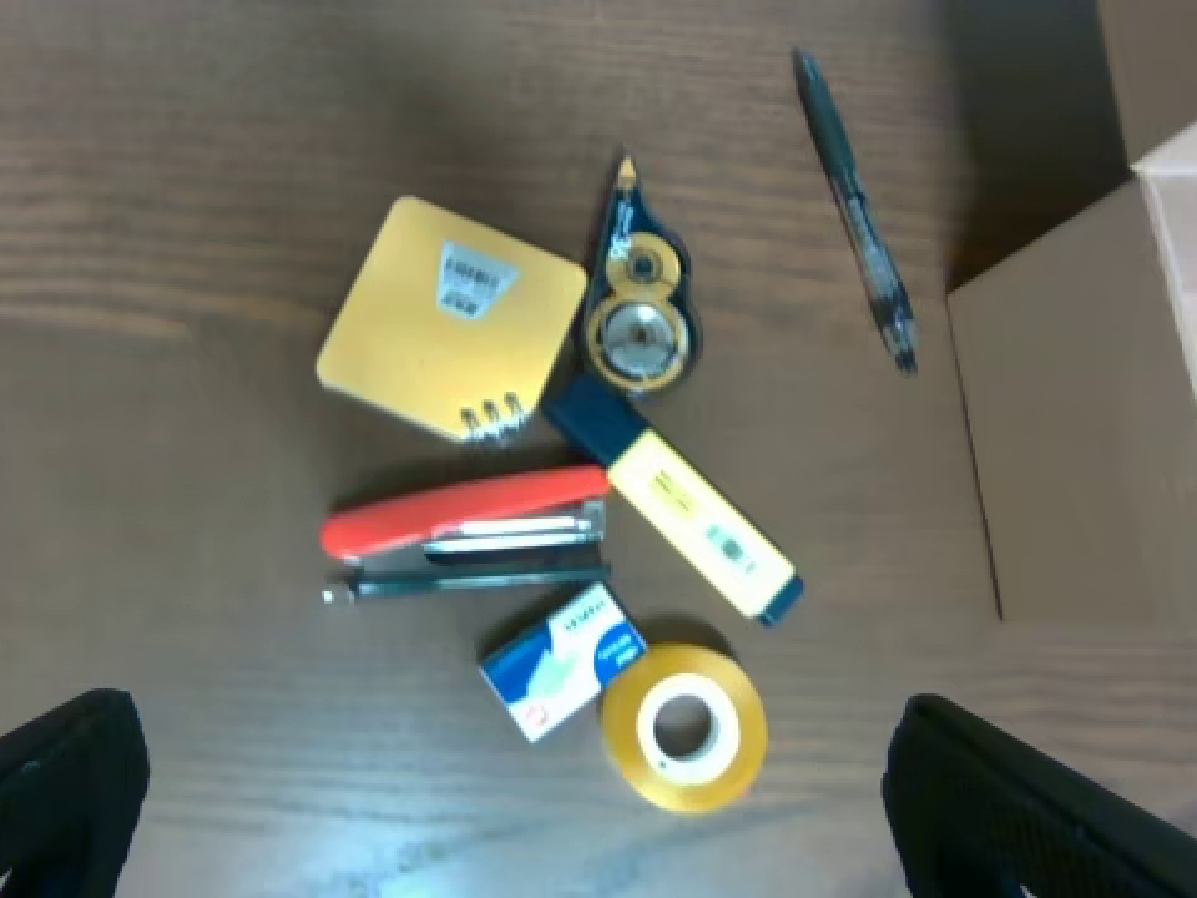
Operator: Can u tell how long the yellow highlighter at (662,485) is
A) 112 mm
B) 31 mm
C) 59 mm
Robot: A
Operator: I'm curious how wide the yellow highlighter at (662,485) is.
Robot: 24 mm
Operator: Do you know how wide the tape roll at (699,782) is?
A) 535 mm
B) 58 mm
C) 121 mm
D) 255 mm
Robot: B
